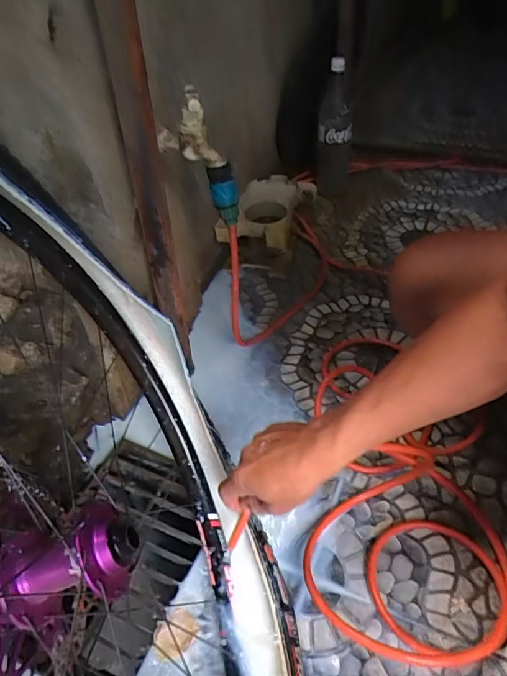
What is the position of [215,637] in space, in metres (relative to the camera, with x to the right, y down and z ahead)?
(-0.046, 0.360, 0.560)

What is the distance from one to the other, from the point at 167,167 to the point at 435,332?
525 mm

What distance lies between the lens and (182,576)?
24.23 inches

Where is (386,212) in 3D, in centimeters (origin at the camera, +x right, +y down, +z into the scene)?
(35.0, -33.0, 122.9)

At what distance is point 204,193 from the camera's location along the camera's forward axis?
0.934 m

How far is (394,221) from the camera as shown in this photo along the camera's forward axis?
3.884ft

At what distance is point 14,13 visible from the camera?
0.436 m

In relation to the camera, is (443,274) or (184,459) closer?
(443,274)

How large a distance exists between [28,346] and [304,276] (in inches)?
25.16

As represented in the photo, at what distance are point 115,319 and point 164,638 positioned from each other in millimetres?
388

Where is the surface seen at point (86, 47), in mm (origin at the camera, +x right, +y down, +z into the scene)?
(-191, -333, 534)

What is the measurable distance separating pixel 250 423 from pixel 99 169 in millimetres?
456

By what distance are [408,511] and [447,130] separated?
1.305 metres

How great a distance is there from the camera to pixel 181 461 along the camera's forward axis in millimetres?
624

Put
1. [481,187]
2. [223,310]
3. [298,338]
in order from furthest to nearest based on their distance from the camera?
[481,187]
[223,310]
[298,338]

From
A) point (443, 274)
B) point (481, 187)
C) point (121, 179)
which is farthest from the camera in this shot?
point (481, 187)

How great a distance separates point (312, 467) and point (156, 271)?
1.266 feet

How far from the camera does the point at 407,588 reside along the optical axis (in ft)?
1.916

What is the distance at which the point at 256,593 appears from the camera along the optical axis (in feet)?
1.806

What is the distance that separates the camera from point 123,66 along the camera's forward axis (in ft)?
1.528

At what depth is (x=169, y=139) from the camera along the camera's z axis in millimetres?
612

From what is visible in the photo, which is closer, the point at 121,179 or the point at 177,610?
the point at 177,610
